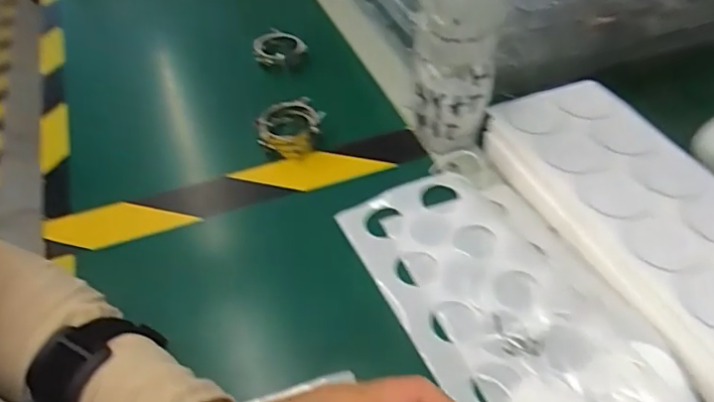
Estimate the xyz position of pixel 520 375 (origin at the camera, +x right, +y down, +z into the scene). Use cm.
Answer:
(9.5, 10.1, 33.7)

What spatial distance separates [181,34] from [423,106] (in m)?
0.57

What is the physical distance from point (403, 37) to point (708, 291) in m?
0.34

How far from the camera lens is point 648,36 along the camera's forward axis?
0.54 metres

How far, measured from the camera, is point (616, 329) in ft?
1.14

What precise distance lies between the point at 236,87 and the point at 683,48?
0.63 m

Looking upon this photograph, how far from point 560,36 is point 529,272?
0.24 metres

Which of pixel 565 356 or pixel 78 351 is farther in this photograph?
pixel 565 356

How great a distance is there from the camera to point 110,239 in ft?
1.35

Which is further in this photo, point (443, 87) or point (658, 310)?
point (443, 87)

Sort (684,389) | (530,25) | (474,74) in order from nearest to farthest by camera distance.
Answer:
(684,389) → (474,74) → (530,25)

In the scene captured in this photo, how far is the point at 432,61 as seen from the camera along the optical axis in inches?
16.69

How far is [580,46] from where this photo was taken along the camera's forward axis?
1.728 ft

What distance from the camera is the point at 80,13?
2.821 ft

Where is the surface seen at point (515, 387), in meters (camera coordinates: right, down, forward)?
(0.090, 0.106, 0.332)

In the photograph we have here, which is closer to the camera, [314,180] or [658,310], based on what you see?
[658,310]

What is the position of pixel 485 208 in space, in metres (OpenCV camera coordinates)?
(0.096, 0.005, 0.432)

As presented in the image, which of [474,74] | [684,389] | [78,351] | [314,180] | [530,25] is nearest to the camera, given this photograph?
[78,351]

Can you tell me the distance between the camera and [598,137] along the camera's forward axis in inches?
17.08

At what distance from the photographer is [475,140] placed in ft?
1.54

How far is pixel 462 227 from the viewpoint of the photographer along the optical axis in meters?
0.41

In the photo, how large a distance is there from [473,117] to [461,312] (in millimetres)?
161

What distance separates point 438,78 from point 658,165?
16.7 centimetres
